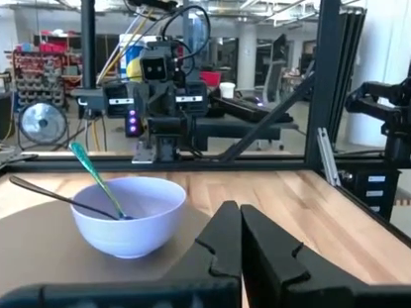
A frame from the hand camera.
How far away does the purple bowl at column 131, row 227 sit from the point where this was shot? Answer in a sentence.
The estimated depth of the purple bowl at column 131, row 227 from the camera is 0.319 m.
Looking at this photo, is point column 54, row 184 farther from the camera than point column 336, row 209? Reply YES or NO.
YES
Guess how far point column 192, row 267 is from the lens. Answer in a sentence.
As far as I can tell, point column 192, row 267 is 0.063 m from the camera.
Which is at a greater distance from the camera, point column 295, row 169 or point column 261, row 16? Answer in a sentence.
Comparing point column 295, row 169 with point column 261, row 16, the object at greater depth is point column 261, row 16.
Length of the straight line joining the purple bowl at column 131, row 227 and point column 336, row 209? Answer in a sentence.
Point column 336, row 209 lies at a distance from the purple bowl at column 131, row 227 of about 0.279 m.
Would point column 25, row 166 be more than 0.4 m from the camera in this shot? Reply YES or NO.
YES
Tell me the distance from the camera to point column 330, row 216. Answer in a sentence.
The distance from the camera to point column 330, row 216 is 0.420 m.
